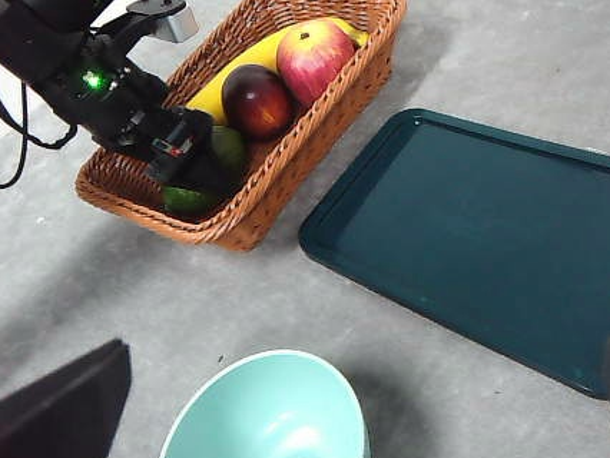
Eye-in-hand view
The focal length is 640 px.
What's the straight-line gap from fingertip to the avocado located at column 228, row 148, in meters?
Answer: About 0.422 m
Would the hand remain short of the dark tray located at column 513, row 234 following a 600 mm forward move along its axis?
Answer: No
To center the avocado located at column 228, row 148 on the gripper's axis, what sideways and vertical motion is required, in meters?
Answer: Left: 0.112 m and down: 0.076 m
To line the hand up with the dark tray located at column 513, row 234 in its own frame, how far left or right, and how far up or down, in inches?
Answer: Right: 3.9 in and down: 4.2 in
